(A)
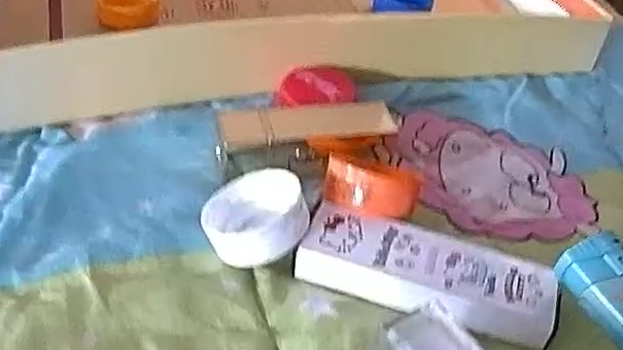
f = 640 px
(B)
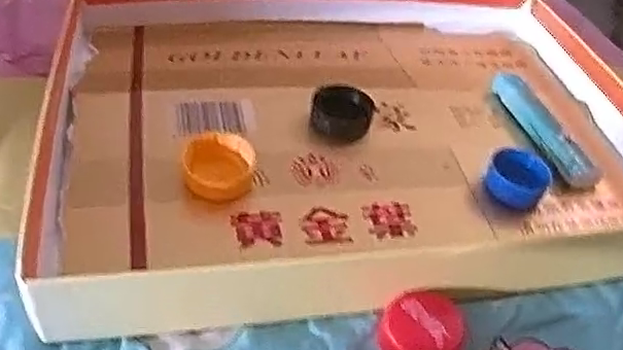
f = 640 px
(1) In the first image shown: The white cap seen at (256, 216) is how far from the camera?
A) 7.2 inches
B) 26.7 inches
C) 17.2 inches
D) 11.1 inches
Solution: A)
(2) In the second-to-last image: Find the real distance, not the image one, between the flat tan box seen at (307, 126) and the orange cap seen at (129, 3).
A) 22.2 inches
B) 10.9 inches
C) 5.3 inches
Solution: C)
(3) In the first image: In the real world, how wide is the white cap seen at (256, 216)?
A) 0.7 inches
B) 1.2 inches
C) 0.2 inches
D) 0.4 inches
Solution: B)
